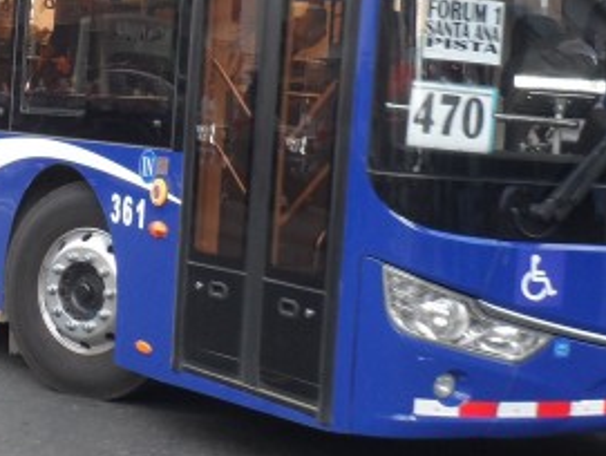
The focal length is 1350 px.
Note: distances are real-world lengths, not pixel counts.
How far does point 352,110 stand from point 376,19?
357mm

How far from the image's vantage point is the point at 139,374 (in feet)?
21.8

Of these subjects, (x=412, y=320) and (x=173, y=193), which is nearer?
(x=412, y=320)

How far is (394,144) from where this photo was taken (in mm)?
4995

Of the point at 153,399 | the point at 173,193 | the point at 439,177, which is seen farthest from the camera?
the point at 153,399

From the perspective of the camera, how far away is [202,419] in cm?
687

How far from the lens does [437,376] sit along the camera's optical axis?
5023 mm

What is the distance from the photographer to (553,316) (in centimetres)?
508

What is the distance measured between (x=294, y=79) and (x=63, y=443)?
211cm

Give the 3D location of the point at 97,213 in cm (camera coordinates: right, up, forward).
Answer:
(-104, 7, 681)

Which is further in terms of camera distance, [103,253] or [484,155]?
[103,253]

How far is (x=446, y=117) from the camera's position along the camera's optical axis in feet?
16.3

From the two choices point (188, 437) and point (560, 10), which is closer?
point (560, 10)

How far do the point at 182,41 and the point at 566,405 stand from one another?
2351 mm

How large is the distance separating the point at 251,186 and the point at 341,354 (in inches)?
34.6

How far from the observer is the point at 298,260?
5347mm

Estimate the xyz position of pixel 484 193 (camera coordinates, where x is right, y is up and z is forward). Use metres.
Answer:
(0.67, 0.13, 4.99)

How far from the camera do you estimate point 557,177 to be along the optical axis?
16.7 feet

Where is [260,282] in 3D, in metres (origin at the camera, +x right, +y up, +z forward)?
(-0.17, -0.22, 5.53)

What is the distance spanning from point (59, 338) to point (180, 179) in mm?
1585

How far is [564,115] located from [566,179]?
25 cm

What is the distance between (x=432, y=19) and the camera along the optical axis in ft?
16.2

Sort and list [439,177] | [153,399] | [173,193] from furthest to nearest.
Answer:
[153,399]
[173,193]
[439,177]
